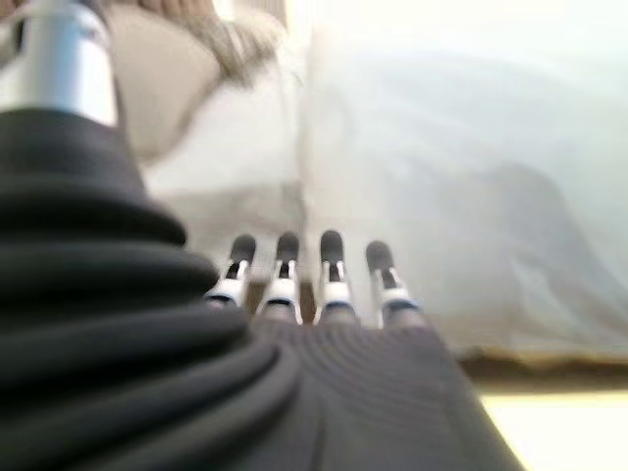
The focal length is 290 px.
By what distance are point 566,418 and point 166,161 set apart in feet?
2.265

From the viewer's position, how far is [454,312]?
0.262 meters

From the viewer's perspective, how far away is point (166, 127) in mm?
503

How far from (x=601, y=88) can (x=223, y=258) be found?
0.525 metres

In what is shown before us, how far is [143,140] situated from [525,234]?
53.0cm

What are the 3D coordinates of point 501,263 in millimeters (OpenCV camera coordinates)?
(189, 23, 259)

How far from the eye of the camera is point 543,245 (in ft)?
0.853

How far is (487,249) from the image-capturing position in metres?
0.264

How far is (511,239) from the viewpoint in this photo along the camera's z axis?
0.264 meters

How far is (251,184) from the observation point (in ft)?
1.426

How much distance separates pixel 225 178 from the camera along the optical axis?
0.436 m

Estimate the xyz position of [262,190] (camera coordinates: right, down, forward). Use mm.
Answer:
(-39, -70, 436)

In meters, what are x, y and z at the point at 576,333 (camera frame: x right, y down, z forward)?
(0.260, 0.086, 0.260)

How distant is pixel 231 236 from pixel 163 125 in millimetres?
229

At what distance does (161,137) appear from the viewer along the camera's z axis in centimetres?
49.0

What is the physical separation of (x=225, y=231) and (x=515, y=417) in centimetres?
50.8

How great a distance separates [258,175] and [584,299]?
0.380 m

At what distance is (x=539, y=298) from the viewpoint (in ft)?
0.838
